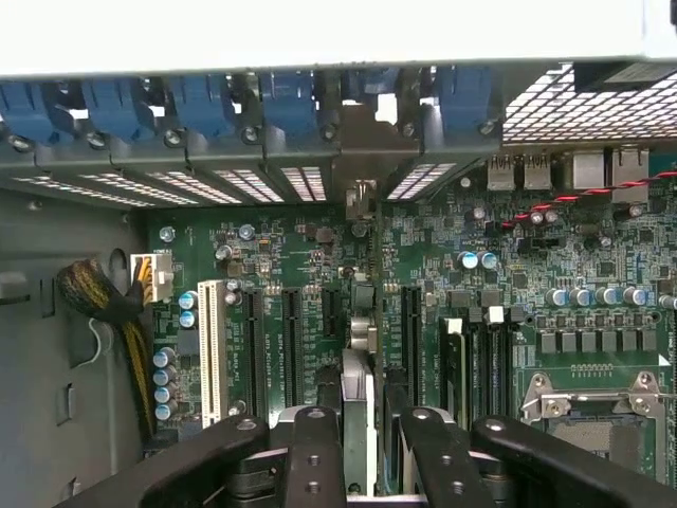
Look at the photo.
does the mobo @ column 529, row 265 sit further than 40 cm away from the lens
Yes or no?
no
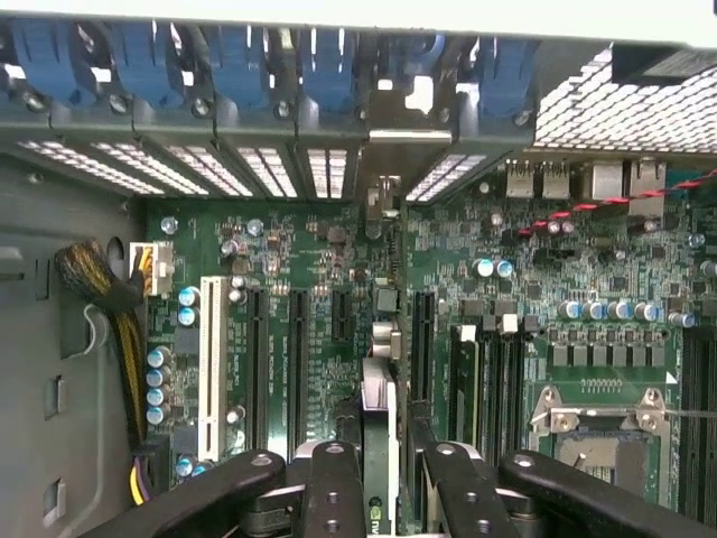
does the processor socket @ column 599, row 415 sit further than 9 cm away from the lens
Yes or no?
yes
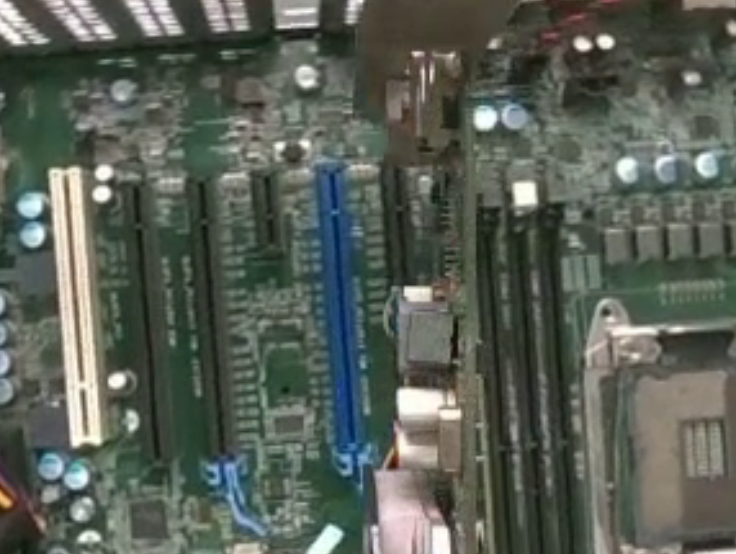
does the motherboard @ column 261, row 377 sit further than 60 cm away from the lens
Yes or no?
no
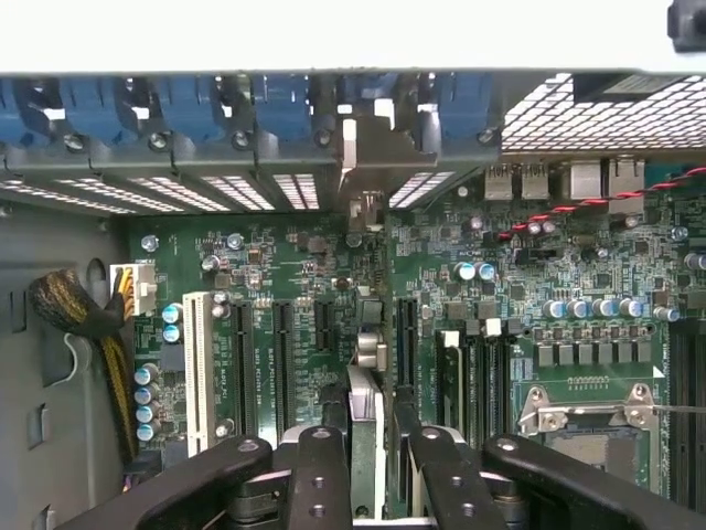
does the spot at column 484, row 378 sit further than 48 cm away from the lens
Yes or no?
no
